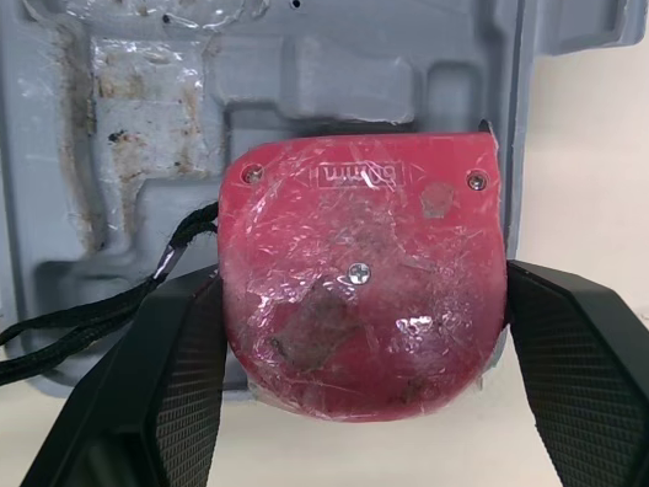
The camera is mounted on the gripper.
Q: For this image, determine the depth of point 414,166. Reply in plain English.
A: The distance between the lens and point 414,166 is 9.6 cm.
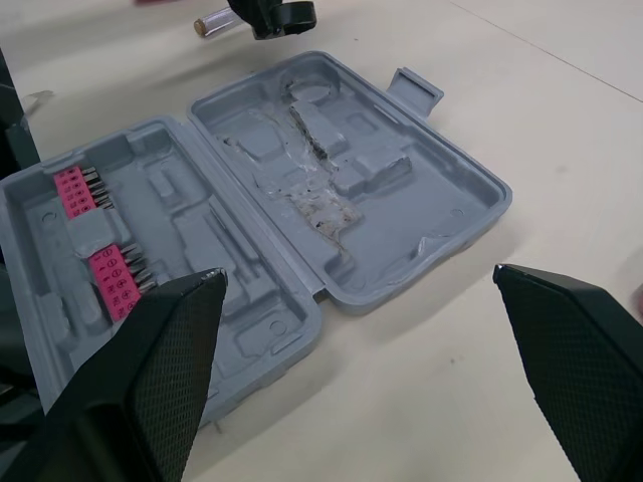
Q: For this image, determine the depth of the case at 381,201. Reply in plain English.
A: The distance between the lens and the case at 381,201 is 23.7 cm.
